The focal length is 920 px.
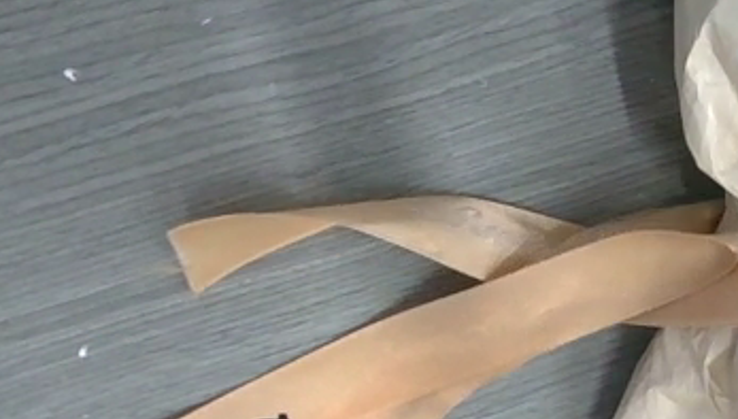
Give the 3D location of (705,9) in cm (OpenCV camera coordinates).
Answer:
(8.3, -5.0, 22.3)

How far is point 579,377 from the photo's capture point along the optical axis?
284 millimetres

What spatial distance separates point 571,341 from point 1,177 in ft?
0.514

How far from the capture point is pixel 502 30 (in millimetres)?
265

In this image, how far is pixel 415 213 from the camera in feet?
0.866

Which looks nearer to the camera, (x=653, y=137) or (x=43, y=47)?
(x=43, y=47)

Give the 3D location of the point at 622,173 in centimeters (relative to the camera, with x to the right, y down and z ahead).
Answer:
(7.8, -1.1, 27.6)

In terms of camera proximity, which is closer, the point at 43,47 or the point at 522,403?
the point at 43,47

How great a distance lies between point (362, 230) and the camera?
261 mm

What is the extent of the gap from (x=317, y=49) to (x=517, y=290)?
0.084 meters

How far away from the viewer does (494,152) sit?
0.885 feet

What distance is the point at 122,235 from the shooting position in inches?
10.25

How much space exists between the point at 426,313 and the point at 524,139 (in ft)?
0.192

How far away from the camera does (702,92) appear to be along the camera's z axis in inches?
9.11

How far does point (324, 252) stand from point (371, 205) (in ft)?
0.062

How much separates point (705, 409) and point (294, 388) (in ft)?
0.394

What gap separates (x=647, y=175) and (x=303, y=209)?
10.5 centimetres

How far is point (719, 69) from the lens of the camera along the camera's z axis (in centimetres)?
22.8

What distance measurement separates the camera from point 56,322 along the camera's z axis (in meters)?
0.261

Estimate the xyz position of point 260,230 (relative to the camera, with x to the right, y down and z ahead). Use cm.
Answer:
(-2.8, 0.6, 26.2)
